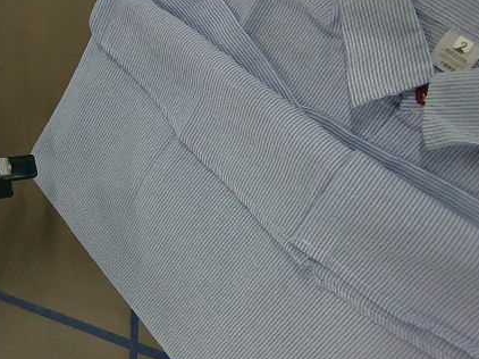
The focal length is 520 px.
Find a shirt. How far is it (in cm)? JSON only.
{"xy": [325, 239], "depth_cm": 37.3}
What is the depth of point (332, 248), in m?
0.371
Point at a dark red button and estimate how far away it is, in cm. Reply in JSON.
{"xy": [420, 94], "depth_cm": 34.4}
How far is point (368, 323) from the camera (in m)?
0.362
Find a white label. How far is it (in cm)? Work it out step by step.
Location: (455, 53)
Edge pixels: (439, 43), (473, 65)
Apparent size = √((473 − 439)² + (65 − 43)²) = 40 px
Physical size ≈ 2.5 cm
Distance from the camera = focal length × physical size / apparent size = 520 × 2.5 / 40 = 32.5 cm
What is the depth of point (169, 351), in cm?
45.5
